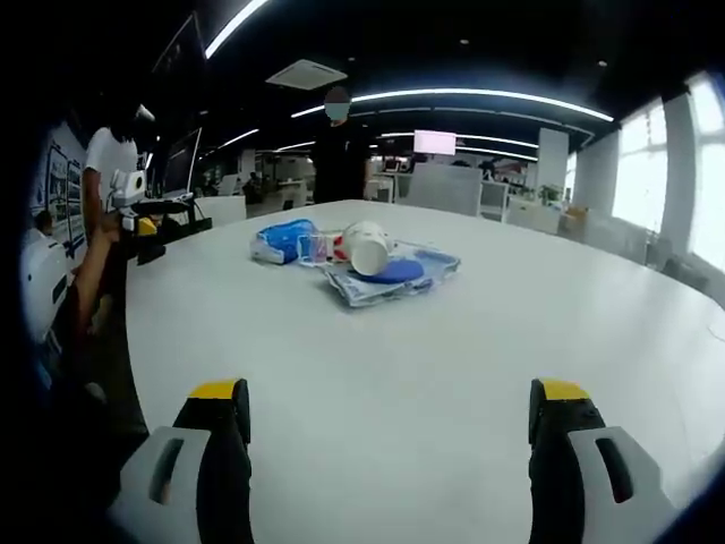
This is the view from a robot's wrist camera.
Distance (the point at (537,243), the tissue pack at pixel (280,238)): 740 mm
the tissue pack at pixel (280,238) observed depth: 435 mm
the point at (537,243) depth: 655 mm
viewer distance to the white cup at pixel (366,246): 323 mm
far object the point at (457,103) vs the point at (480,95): the point at (457,103)
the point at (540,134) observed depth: 3814 mm
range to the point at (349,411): 162 mm
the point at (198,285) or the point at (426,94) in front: the point at (198,285)
